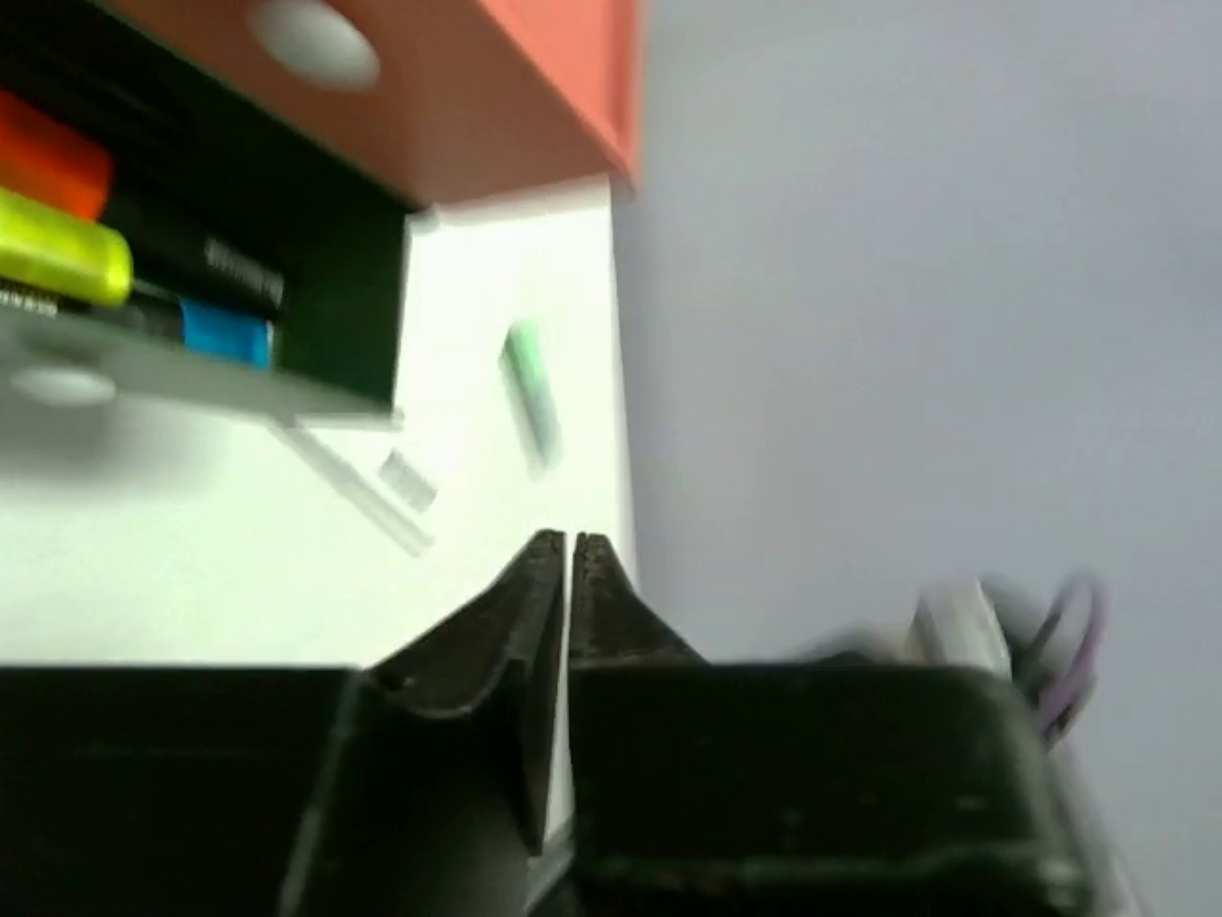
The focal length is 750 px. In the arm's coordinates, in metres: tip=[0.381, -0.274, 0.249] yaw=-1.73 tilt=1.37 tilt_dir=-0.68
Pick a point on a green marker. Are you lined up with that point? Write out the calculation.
Green marker: at (533, 394)
Where the gripper would land if lowered vertically: left of the image
Offset right in the image: about 0.365 m
Offset up in the image: about 0.124 m
Image right, in the arm's axes = (cos(yaw), sin(yaw)) = (cos(-1.73), sin(-1.73)) = (-0.159, -0.987)
Image up, in the arm's axes = (-sin(yaw), cos(yaw)) = (0.987, -0.159)
Move = offset right * image right + offset up * image up = 0.365 * (-0.159, -0.987) + 0.124 * (0.987, -0.159) = (0.064, -0.380) m
Target = tip + move = (0.381, -0.274) + (0.064, -0.380) = (0.445, -0.654) m
Distance to move = sqrt(0.064^2 + (-0.380)^2) = 0.385 m
Lined up (within 0.02 m)? 0.385 >= 0.02, so no
